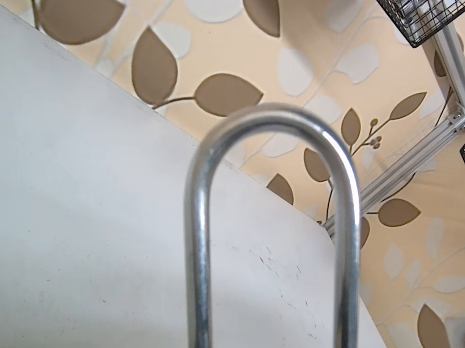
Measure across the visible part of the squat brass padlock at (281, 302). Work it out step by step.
True size: about 4.5 cm
Edges: (188, 303), (357, 302)
Size in pixels = sqrt((357 - 188)^2 + (303 - 302)^2) = 169 px
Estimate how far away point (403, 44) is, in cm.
56.9
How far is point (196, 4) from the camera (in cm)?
43.9
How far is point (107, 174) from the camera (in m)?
0.307
